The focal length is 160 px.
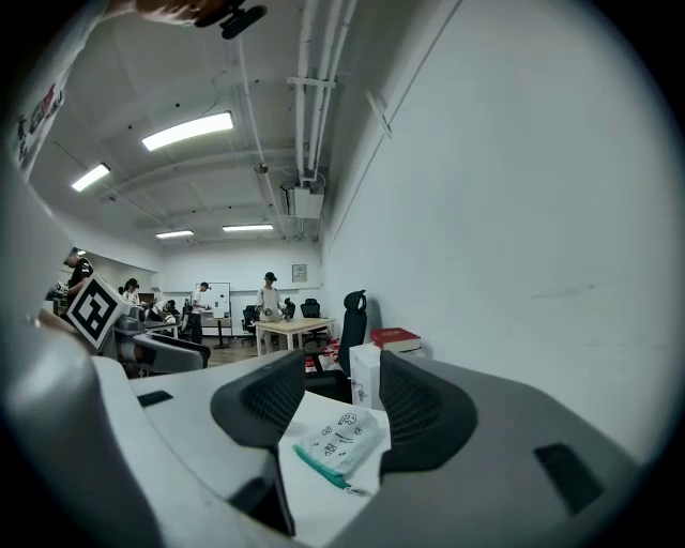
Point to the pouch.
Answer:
[340,437]

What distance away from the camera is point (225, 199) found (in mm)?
3211

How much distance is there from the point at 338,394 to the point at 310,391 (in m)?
0.176

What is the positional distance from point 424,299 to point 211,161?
3.700 metres

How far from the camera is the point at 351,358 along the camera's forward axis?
83.4 cm

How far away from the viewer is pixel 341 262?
93.18 inches

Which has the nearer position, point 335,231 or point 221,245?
point 335,231

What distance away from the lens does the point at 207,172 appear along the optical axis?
216.9 cm

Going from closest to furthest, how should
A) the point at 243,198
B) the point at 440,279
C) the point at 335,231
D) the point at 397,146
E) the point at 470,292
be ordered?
the point at 470,292 → the point at 440,279 → the point at 397,146 → the point at 335,231 → the point at 243,198

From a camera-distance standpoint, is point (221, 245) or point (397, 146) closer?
point (397, 146)

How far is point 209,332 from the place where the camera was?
3830 mm

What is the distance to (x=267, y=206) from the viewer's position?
371.5 centimetres

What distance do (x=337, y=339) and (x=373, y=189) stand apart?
200.5 cm

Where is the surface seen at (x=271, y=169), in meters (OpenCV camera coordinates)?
(-1.175, -1.775, 2.419)

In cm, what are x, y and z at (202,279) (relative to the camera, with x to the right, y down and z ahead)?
(-432.2, 25.4, 425.1)

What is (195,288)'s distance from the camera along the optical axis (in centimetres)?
413.4

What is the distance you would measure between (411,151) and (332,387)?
1389mm

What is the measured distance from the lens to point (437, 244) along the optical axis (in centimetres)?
60.5
